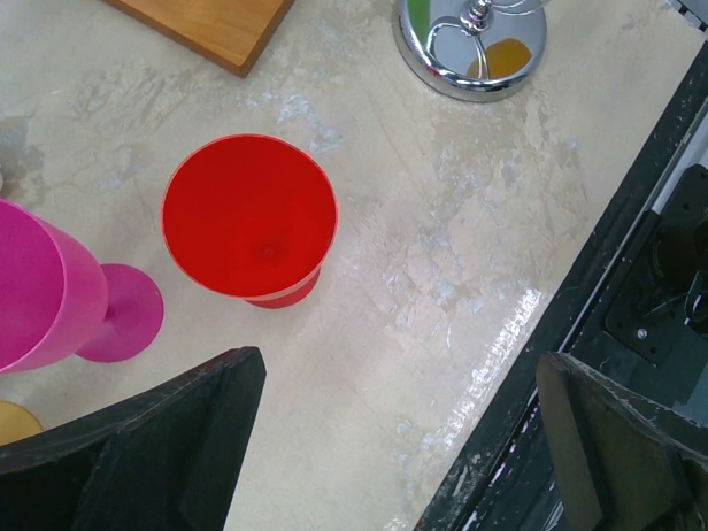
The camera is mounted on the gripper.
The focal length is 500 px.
### To get the red cup at (249, 201) sliding away from the pink cup at (29, 305), which side of it do I hit, left or right, camera view?
1) right
2) left
2) left

### Put a dot at the midpoint of the red cup at (249, 201) and the pink cup at (29, 305): is the red cup at (249, 201) to the dot's right or left?
1) left
2) right
2) right

